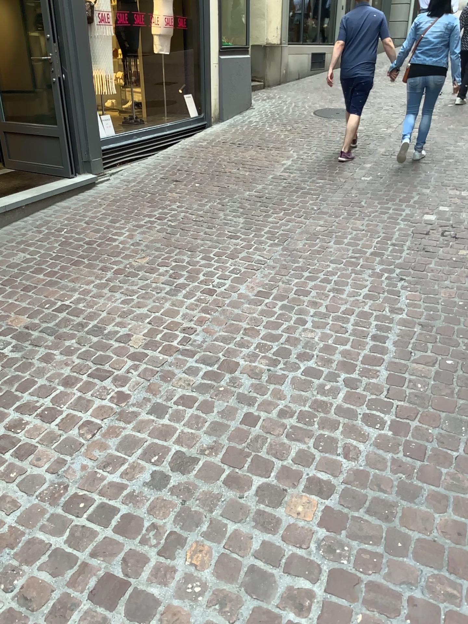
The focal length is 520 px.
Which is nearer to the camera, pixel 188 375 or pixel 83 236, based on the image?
pixel 188 375

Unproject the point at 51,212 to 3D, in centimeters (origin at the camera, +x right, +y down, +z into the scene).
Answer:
(-159, -81, 453)

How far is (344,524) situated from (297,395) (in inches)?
27.5

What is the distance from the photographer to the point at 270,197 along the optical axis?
4773mm

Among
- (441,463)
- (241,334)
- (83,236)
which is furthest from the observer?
(83,236)

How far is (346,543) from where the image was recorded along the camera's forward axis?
1.71 m

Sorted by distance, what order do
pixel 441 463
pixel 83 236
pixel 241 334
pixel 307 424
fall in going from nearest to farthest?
pixel 441 463 < pixel 307 424 < pixel 241 334 < pixel 83 236

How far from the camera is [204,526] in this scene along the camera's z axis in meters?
1.77

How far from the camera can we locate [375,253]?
12.1 feet

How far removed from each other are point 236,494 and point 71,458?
696 millimetres

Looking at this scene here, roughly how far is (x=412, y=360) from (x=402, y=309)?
1.67 feet

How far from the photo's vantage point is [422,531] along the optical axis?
1.73 metres

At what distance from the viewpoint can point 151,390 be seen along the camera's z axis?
2453 mm

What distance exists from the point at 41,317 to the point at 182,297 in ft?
2.75

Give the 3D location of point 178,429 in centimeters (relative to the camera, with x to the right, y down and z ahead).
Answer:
(-24, 53, 221)

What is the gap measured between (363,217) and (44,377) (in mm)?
2878

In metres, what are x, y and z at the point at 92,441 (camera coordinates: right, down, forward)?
(-0.59, 0.57, 2.16)

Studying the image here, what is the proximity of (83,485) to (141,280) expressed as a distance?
1.68m

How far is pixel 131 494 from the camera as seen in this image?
6.26 feet

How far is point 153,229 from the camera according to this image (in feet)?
13.7

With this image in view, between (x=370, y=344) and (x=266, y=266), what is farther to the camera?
(x=266, y=266)

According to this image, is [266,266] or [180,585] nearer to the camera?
[180,585]

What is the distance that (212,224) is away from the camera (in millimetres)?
4238
